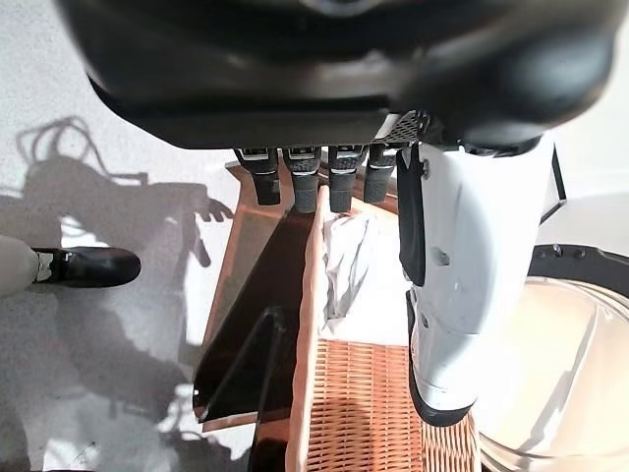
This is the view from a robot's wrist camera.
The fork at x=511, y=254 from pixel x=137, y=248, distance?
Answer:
not visible
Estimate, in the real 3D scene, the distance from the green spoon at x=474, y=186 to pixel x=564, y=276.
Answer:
not in the image
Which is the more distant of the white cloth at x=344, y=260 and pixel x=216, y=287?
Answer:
pixel x=216, y=287
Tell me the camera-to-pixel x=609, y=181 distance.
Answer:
~157 centimetres
